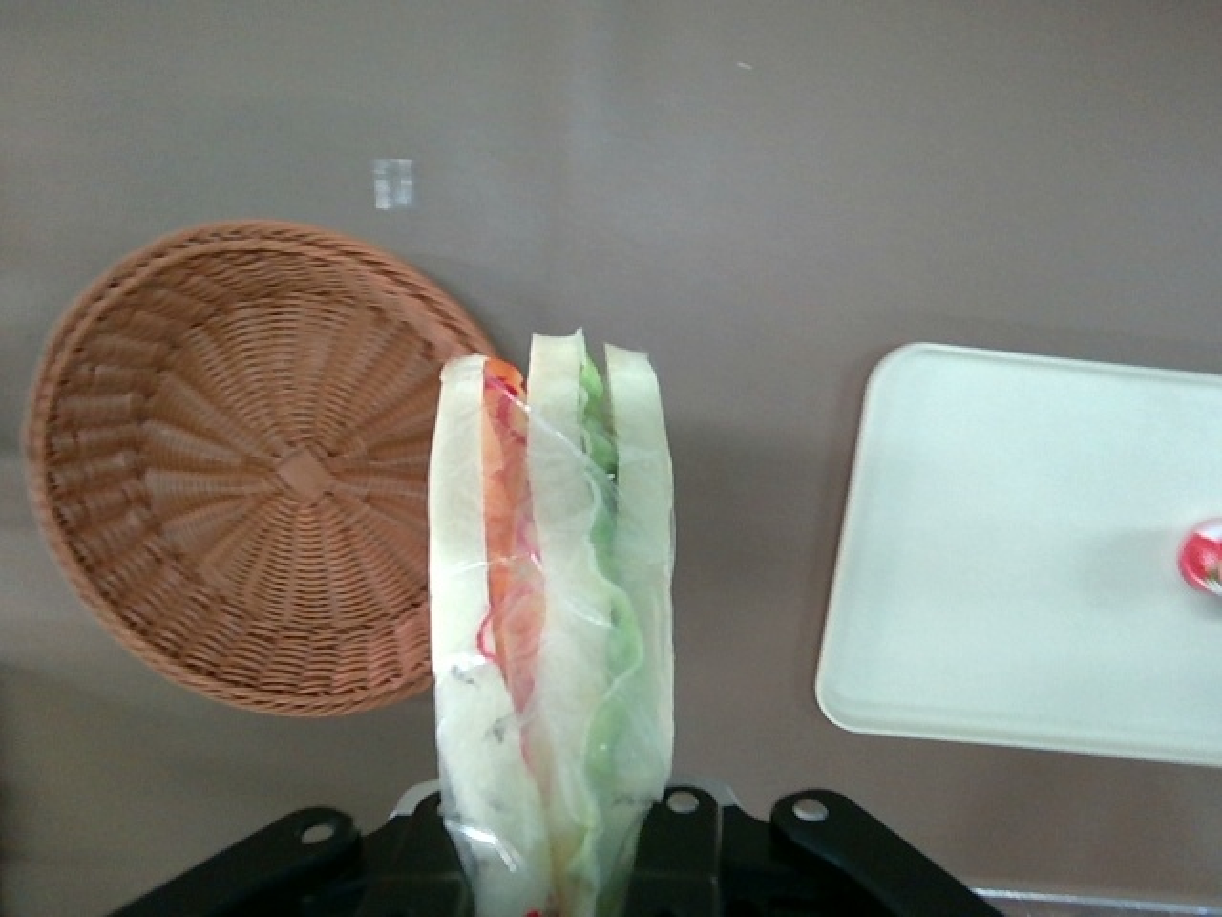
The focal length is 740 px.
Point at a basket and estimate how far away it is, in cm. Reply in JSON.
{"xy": [235, 402], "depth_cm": 45.8}
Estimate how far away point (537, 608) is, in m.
0.125
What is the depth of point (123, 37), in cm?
42.8
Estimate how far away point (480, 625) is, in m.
0.124
